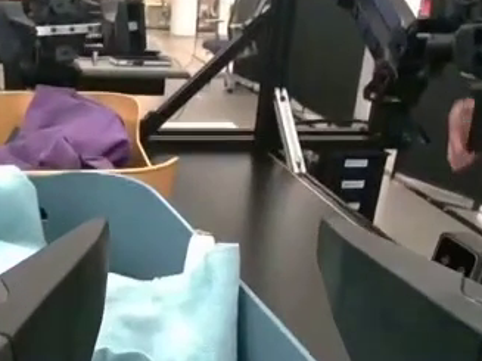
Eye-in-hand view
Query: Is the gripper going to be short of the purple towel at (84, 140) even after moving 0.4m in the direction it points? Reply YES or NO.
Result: NO.
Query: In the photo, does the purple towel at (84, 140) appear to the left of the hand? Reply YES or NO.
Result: YES.
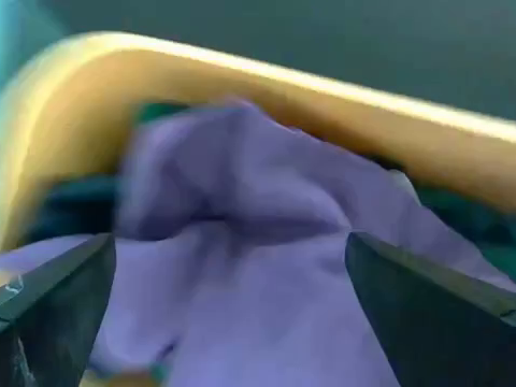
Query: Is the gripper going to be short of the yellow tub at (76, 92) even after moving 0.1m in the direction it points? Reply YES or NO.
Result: NO.
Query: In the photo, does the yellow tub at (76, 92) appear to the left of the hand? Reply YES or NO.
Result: YES.
